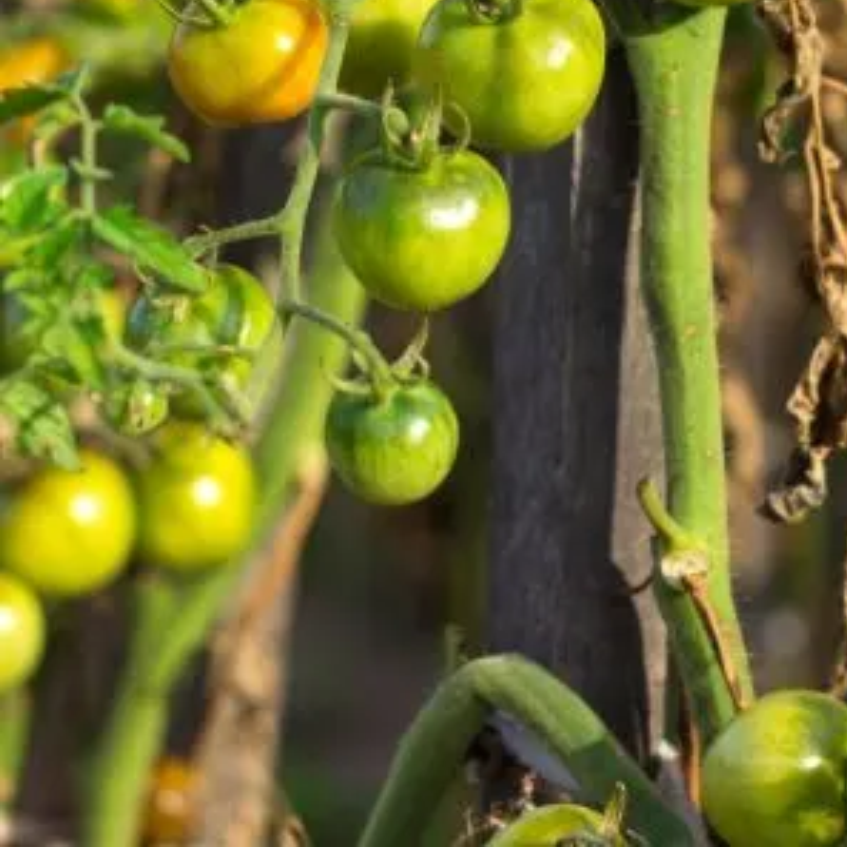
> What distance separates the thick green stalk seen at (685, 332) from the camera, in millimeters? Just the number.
1058
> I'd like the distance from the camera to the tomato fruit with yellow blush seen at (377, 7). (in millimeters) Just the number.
1038
